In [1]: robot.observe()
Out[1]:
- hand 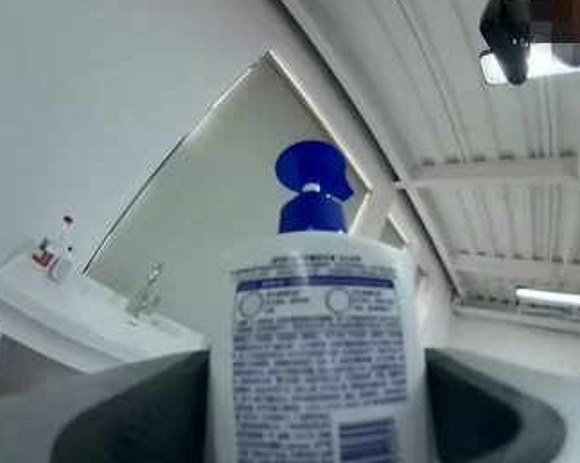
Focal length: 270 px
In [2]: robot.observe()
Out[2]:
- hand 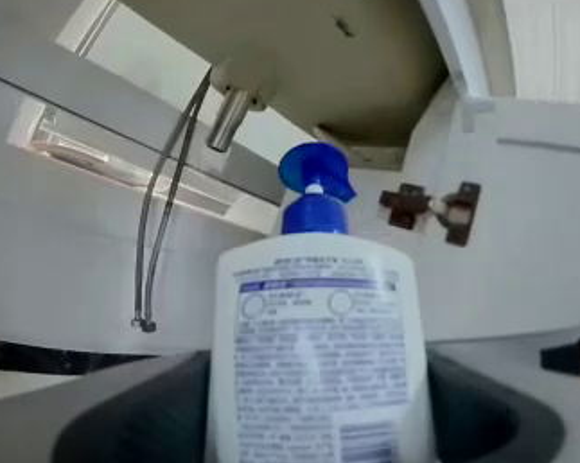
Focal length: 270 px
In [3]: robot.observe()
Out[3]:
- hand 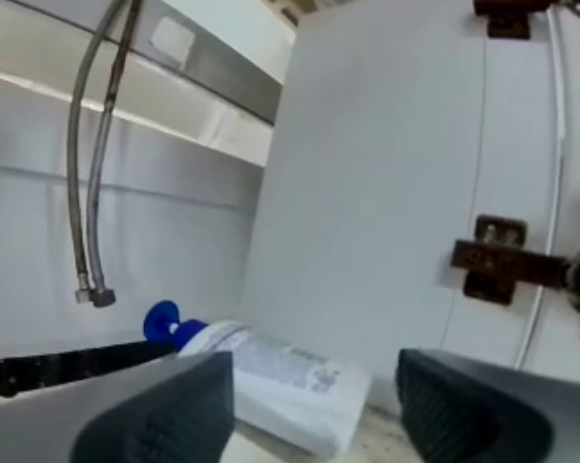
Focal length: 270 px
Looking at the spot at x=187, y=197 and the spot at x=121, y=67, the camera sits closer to the spot at x=121, y=67.
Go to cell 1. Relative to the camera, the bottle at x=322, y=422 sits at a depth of 0.06 m.
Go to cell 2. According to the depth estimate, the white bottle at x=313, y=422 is 0.06 m from the camera.
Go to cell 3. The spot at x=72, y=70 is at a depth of 0.24 m.
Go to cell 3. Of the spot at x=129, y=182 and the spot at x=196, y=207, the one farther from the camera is the spot at x=196, y=207.
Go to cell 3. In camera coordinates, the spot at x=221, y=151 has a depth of 0.45 m.
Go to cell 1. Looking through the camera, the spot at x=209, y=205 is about 1.54 m away.
